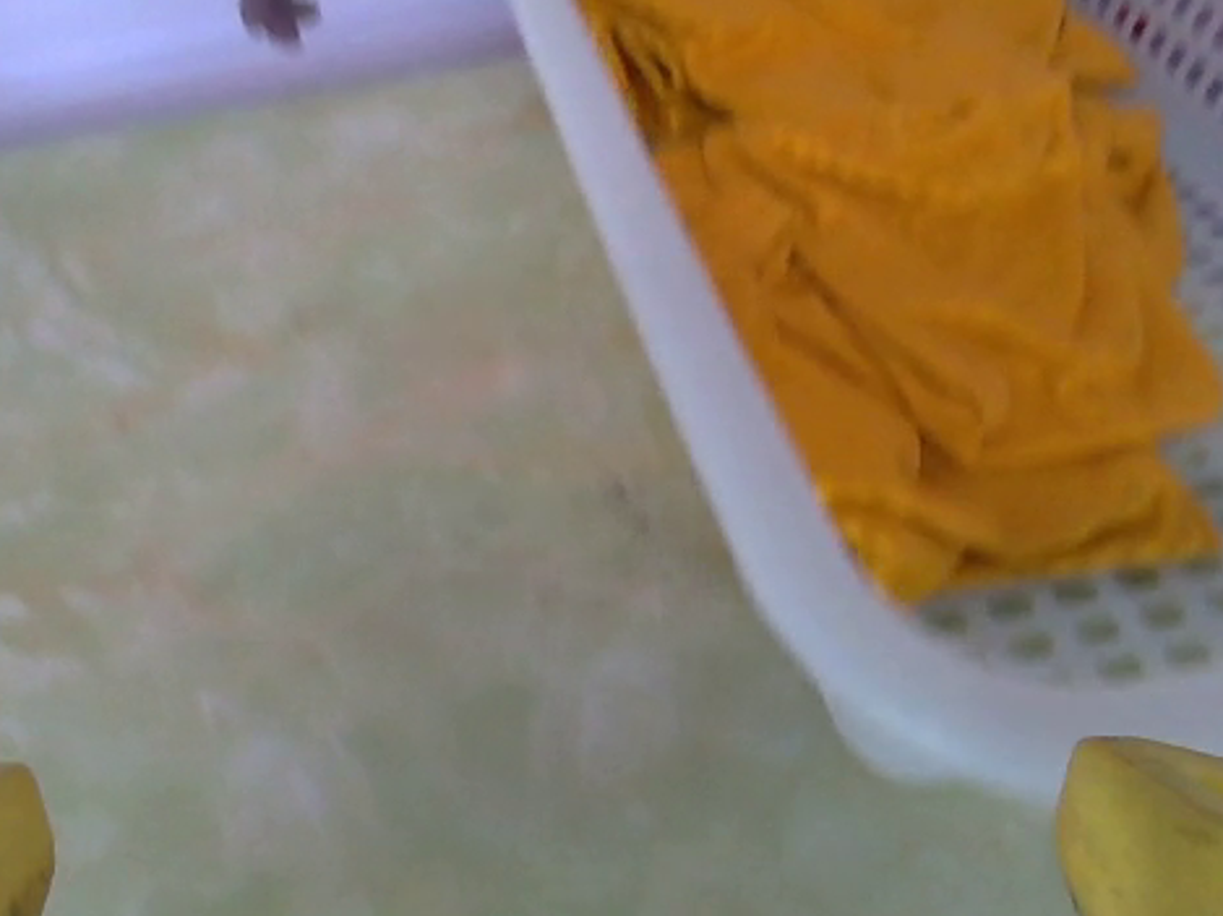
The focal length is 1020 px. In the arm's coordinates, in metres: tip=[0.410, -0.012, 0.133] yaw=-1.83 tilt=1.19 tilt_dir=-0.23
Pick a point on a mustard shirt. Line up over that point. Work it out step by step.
Mustard shirt: pixel (913, 220)
Where the gripper would land: below the picture
Gap right in the picture ≈ 0.096 m
Gap up in the picture ≈ 0.187 m
Picture right, in the arm's axes = (cos(yaw), sin(yaw)) = (cos(-1.83), sin(-1.83)) = (-0.256, -0.967)
Picture up, in the arm's axes = (-sin(yaw), cos(yaw)) = (0.967, -0.256)
Move = gap right * picture right + gap up * picture up = 0.096 * (-0.256, -0.967) + 0.187 * (0.967, -0.256) = (0.156, -0.141) m
New position = tip + move = (0.410, -0.012) + (0.156, -0.141) = (0.566, -0.153) m
Distance to move = sqrt(0.156^2 + (-0.141)^2) = 0.210 m
Lined up to begin with (within 0.02 m)? 0.210 >= 0.02, so no
